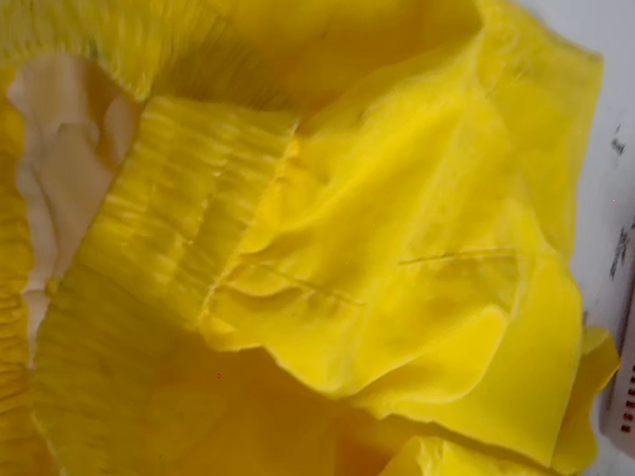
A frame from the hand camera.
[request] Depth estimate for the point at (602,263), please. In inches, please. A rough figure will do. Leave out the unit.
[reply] 20
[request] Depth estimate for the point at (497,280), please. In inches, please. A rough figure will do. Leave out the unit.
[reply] 10
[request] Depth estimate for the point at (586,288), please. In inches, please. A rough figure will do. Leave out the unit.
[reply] 19
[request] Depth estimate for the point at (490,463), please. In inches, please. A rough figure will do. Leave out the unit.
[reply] 14
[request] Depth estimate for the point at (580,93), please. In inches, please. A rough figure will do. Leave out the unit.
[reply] 16
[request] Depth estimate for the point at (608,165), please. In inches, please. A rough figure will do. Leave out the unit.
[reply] 20
